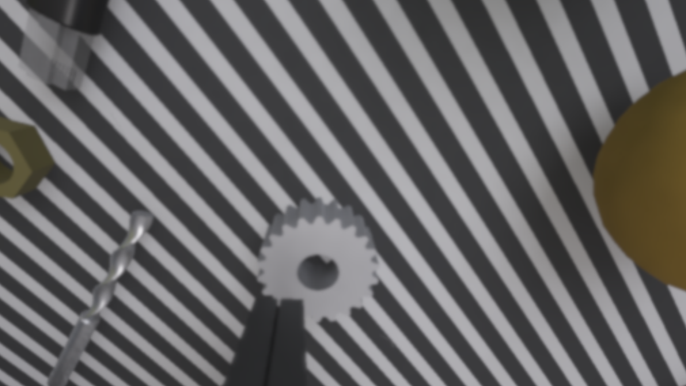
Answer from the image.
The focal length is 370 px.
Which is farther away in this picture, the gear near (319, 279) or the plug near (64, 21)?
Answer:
gear
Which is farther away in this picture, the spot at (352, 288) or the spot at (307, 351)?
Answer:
spot at (307, 351)
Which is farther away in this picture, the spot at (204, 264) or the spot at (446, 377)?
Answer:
spot at (446, 377)
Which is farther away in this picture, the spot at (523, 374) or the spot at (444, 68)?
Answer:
spot at (523, 374)
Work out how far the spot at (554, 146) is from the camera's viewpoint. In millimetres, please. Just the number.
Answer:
114
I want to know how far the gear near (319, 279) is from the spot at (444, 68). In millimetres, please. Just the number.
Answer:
70
